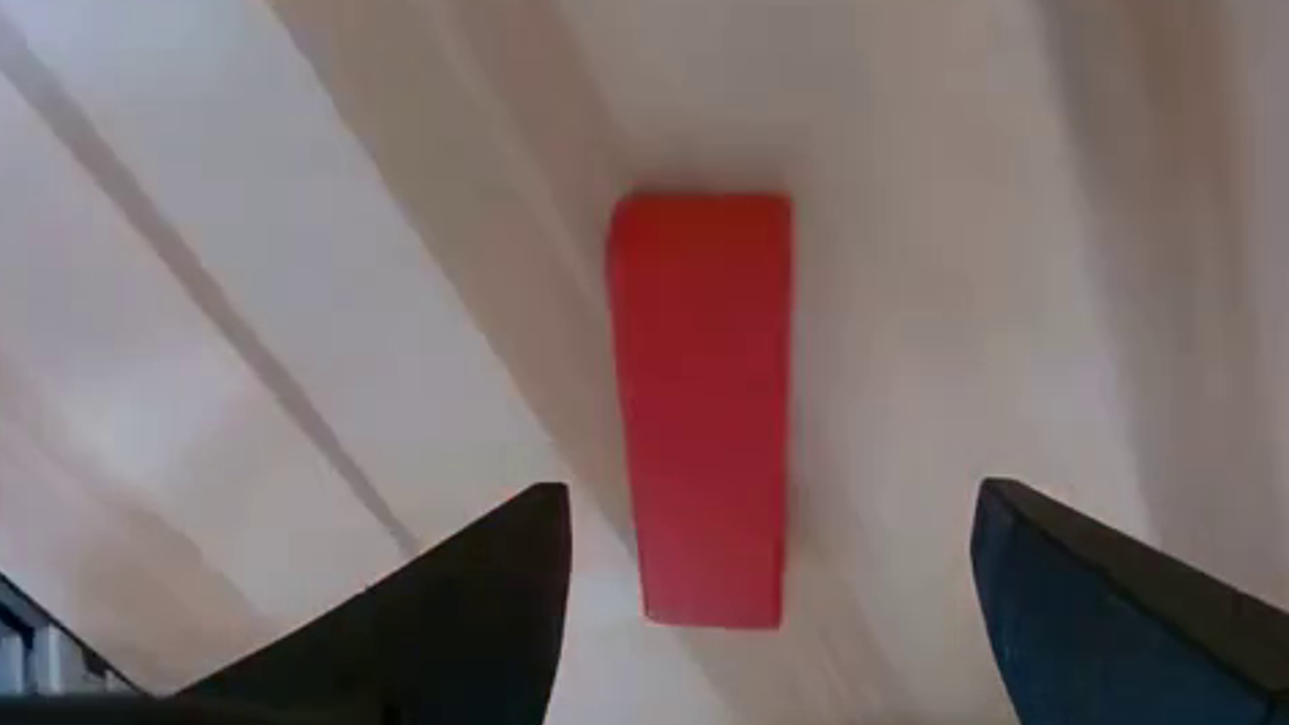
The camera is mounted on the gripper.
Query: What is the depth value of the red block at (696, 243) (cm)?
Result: 12
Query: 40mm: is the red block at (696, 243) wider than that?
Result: No
